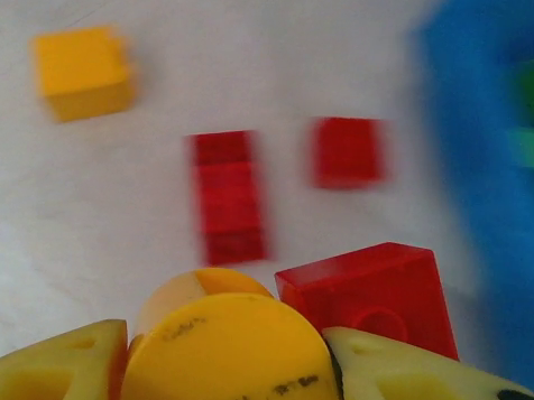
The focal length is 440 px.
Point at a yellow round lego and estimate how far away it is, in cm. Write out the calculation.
Location: (224, 359)
Opposite edges: (126, 369), (335, 369)
Apparent size = 335 - 126 = 209 px
Physical size ~ 3.4 cm
Distance = focal length * physical size / apparent size = 440 * 3.4 / 209 = 7.2 cm
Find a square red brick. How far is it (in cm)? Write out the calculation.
Location: (348, 151)
Opposite edges: (312, 154), (384, 151)
Apparent size = sqrt((384 - 312)**2 + (154 - 151)**2) = 72 px
Physical size ~ 3.5 cm
Distance = focal length * physical size / apparent size = 440 * 3.5 / 72 = 21.4 cm
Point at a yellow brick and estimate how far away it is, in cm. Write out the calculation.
Location: (82, 72)
Opposite edges: (37, 81), (131, 64)
Apparent size = sqrt((131 - 37)**2 + (81 - 64)**2) = 96 px
Physical size ~ 4.3 cm
Distance = focal length * physical size / apparent size = 440 * 4.3 / 96 = 19.7 cm
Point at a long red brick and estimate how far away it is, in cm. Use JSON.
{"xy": [228, 196], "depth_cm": 20.4}
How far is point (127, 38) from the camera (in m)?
0.244
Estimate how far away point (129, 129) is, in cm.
23.0
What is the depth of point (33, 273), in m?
0.206
